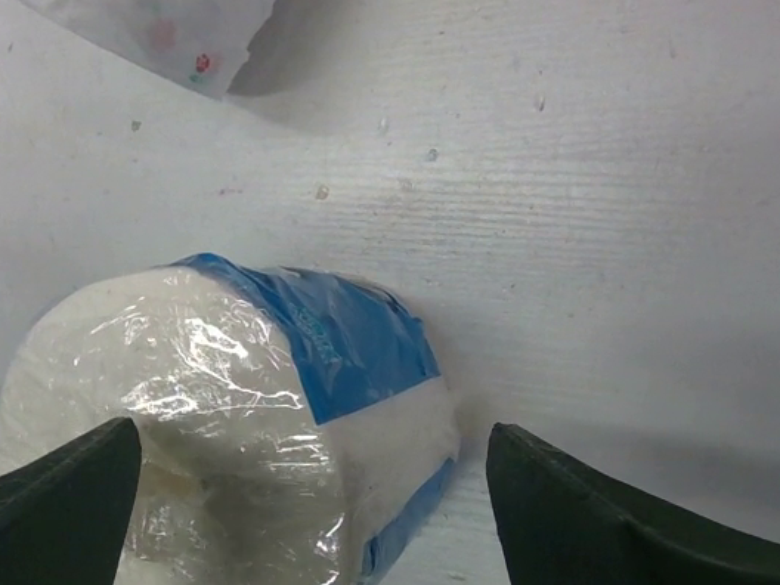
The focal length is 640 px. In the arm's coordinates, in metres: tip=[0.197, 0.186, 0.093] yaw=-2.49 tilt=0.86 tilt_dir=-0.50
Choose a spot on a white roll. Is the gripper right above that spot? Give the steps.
White roll: at (266, 368)
Going straight down, the gripper lands at: (311, 432)
Gap right in the image ~ -0.006 m
Gap up in the image ~ 0.016 m
Image right, in the arm's axes = (cos(yaw), sin(yaw)) = (cos(-2.49), sin(-2.49)) = (-0.795, -0.606)
Image up, in the arm's axes = (-sin(yaw), cos(yaw)) = (0.606, -0.795)
Move = gap right * image right + gap up * image up = -0.006 * (-0.795, -0.606) + 0.016 * (0.606, -0.795) = (0.014, -0.009) m
Target = tip + move = (0.197, 0.186) + (0.014, -0.009) = (0.211, 0.177) m
Distance to move = sqrt(0.014**2 + (-0.009)**2) = 0.017 m
Lined up (within 0.02 m)? 0.017 < 0.02, so yes
